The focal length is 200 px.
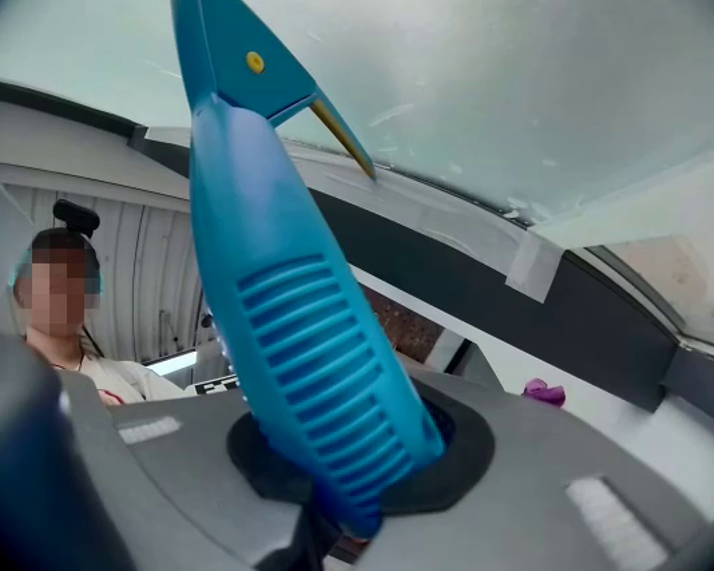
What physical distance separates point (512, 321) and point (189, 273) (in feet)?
8.15

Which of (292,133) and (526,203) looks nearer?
(526,203)

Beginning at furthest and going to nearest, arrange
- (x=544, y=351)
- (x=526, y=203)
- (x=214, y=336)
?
(x=214, y=336)
(x=544, y=351)
(x=526, y=203)

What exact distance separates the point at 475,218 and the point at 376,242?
0.363 ft

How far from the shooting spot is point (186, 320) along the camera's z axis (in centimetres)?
197.7

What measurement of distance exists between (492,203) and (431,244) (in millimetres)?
73

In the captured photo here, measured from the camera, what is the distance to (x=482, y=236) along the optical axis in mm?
177

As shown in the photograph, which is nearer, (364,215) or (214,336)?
(364,215)

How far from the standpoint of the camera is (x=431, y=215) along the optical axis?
193 millimetres

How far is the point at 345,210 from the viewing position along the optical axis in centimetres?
23.1

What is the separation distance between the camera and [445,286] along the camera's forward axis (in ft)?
0.71

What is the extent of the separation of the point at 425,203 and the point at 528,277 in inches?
5.14

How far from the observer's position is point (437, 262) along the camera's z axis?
20.8cm

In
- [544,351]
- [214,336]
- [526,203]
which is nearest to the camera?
[526,203]

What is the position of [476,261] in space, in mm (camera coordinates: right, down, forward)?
(121, -23, 187)

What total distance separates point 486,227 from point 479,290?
0.07 metres

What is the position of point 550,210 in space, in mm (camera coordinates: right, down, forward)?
(154, -56, 117)

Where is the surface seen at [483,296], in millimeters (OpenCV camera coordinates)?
(136, 14, 198)

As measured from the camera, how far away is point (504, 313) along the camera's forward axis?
19.3 centimetres

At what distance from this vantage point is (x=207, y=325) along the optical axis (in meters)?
1.87

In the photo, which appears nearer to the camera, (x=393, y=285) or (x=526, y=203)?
(x=526, y=203)

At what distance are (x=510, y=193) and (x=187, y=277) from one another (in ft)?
8.22

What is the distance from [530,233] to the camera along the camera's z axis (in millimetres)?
158
